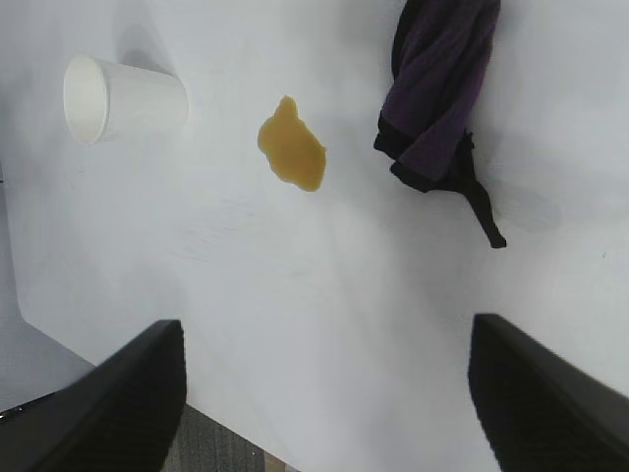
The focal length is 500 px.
How far is the stain @ (292, 147) from where the picture was taken? Answer: Depth: 36.8 cm.
how far is the stain @ (292, 147) from the rag @ (442, 88) in real life Answer: Close to 13.5 cm.
From where this photo was taken, how far away is the rag @ (442, 88)? Answer: I'd estimate 26.3 cm.
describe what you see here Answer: A white tabletop with a white cup on its side, a flat brownish-yellow patch and a crumpled dark purple cloth, with two dark gripper fingers at the bottom of the view.
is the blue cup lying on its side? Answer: The cup is lying on its side, but it's white, not blue.
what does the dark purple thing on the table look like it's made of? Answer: It looks like soft fabric.
